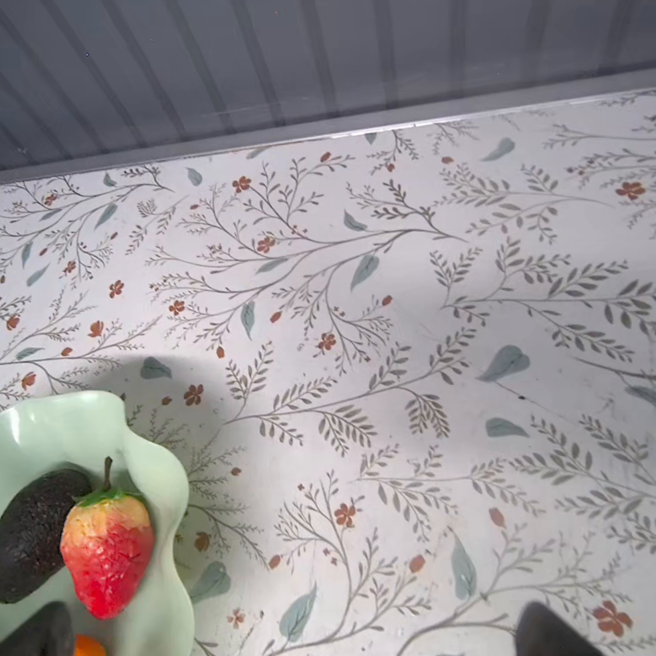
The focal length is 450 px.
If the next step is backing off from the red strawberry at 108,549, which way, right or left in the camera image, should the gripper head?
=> right
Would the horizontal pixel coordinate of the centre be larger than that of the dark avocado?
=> yes
